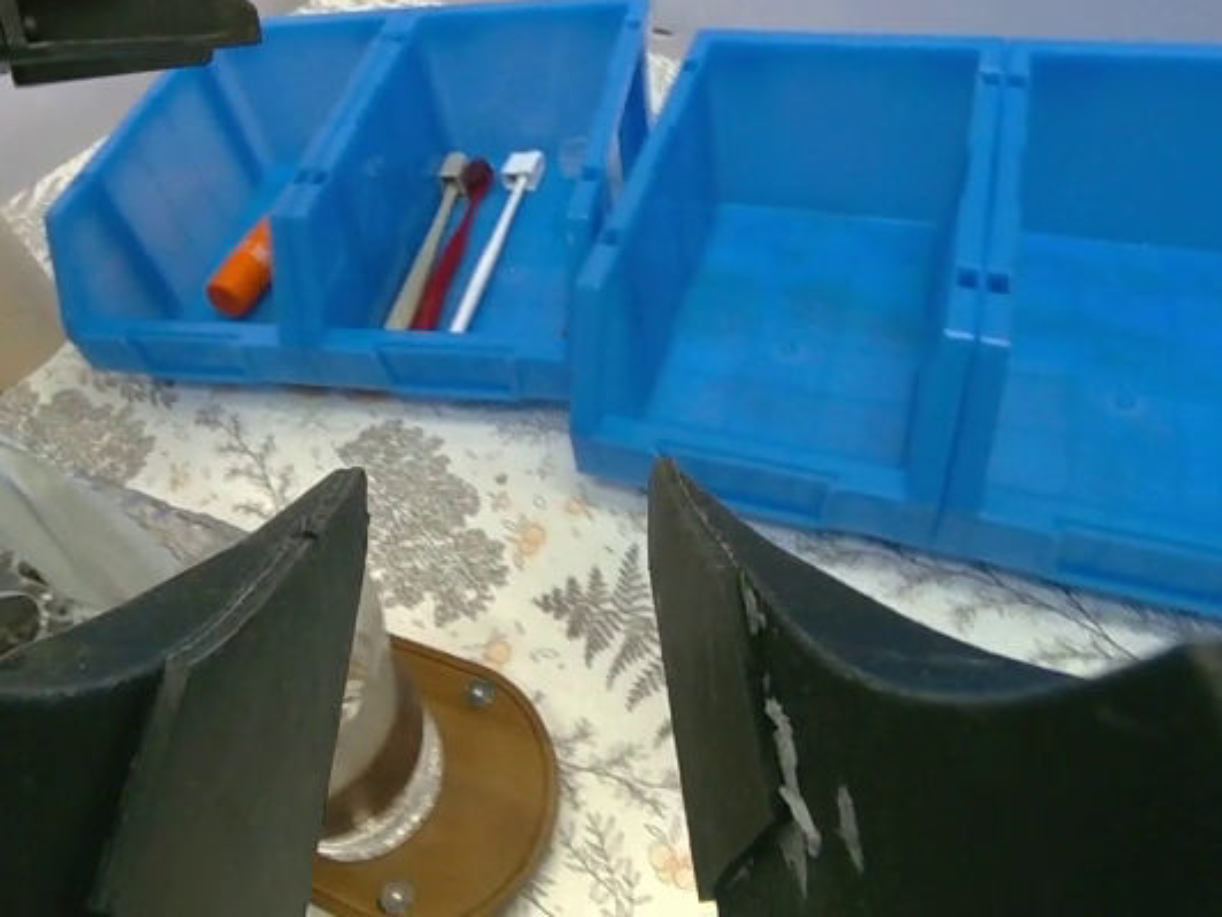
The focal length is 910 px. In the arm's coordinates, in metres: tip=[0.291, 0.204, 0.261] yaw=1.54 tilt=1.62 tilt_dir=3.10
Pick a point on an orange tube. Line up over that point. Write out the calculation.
Orange tube: at (242, 283)
Where the gripper would land: (645, 881)
Gap right in the picture ≈ -0.212 m
Gap up in the picture ≈ 0.331 m
Picture right, in the arm's axes = (cos(yaw), sin(yaw)) = (cos(1.54), sin(1.54)) = (0.031, 1.000)
Picture up, in the arm's axes = (-sin(yaw), cos(yaw)) = (-1.000, 0.031)
Move = gap right × picture right + gap up × picture up = -0.212 × (0.031, 1.000) + 0.331 × (-1.000, 0.031) = (-0.338, -0.202) m
New position = tip + move = (0.291, 0.204) + (-0.338, -0.202) = (-0.047, 0.002) m
Distance to move = √((-0.338)² + (-0.202)²) = 0.394 m
Lined up to begin with (within 0.02 m)? 0.394 ≥ 0.02, so no
